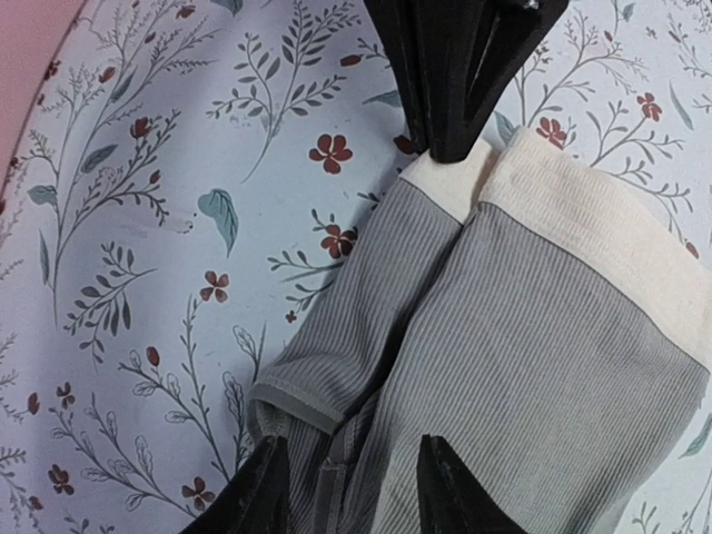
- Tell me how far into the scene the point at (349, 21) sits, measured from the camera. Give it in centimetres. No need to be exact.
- Relative to the camera, the point at (349, 21) sits at a depth of 16cm.
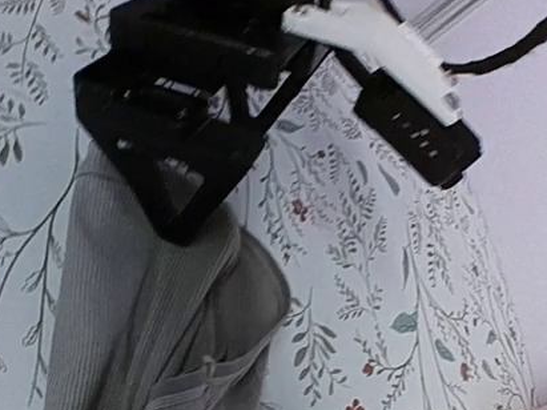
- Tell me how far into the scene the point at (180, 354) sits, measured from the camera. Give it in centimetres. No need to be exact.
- Relative to the camera, the point at (180, 354) sits at a depth of 18cm.
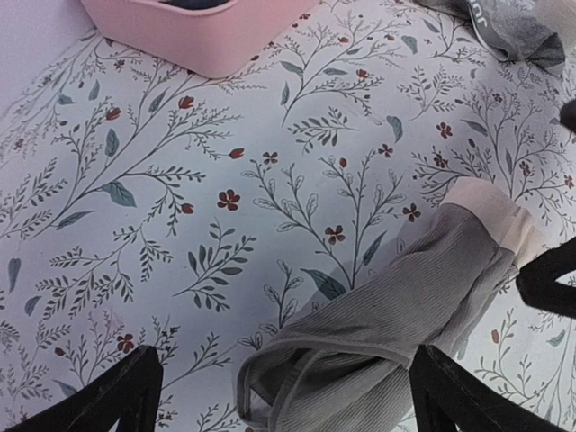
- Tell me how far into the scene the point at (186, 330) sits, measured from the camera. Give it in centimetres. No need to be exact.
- Relative to the camera, the point at (186, 330) sits at a depth of 19cm.
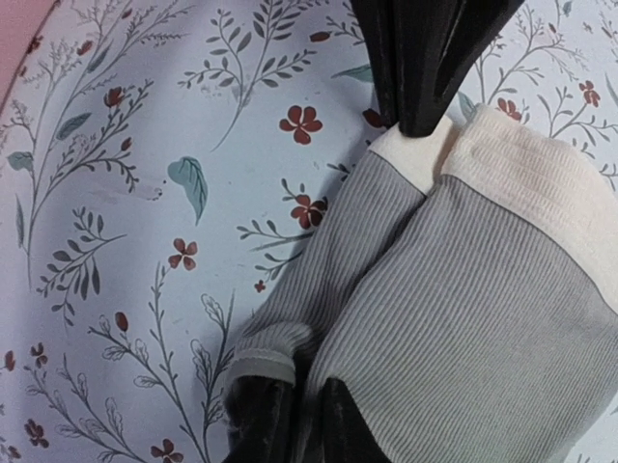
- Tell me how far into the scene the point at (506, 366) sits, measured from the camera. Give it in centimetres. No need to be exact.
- Relative to the camera, the point at (506, 366) sits at a depth of 9cm.
